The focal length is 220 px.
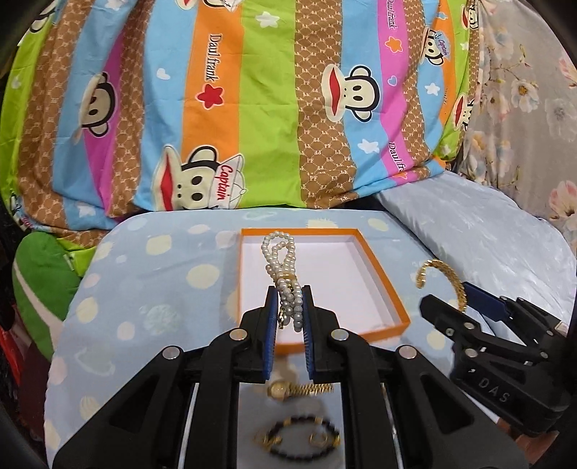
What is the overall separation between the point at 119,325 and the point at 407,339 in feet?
1.255

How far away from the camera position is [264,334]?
0.076 metres

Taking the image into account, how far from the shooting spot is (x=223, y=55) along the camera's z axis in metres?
0.408

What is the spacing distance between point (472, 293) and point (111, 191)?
69.1cm

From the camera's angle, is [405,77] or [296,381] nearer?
[296,381]

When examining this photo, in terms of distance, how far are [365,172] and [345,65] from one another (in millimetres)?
345

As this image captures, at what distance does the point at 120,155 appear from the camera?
43.5 cm

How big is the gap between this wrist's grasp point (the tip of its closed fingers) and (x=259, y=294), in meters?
0.173

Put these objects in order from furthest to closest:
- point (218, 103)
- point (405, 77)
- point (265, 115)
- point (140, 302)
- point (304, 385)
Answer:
1. point (405, 77)
2. point (265, 115)
3. point (218, 103)
4. point (140, 302)
5. point (304, 385)

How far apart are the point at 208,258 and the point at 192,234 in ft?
0.238

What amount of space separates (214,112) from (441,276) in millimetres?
595

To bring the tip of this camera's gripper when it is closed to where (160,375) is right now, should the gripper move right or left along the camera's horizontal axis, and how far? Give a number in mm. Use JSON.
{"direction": "left", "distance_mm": 38}

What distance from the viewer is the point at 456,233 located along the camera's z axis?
410 mm

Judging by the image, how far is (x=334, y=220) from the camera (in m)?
0.472

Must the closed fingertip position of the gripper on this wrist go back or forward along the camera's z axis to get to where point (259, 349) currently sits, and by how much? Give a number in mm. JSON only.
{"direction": "back", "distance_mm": 61}

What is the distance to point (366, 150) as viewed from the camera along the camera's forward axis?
0.554 metres

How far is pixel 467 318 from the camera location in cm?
9.8

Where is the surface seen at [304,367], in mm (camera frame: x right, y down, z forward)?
(18, 146, 212)

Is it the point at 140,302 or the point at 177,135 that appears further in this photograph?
the point at 177,135

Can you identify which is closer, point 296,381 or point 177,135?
point 296,381

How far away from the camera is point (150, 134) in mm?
410

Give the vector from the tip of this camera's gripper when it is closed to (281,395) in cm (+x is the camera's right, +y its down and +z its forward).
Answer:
(-0.6, 12.6, 4.9)

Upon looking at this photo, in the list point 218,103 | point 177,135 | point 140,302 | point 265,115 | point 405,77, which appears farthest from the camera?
point 405,77

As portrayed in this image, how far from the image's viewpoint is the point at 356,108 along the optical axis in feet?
1.806

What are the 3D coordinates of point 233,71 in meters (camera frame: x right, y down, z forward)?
(-0.138, -0.407, 0.434)

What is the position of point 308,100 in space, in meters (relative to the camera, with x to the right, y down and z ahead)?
(0.051, -0.347, 0.501)

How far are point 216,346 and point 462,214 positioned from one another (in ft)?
2.224
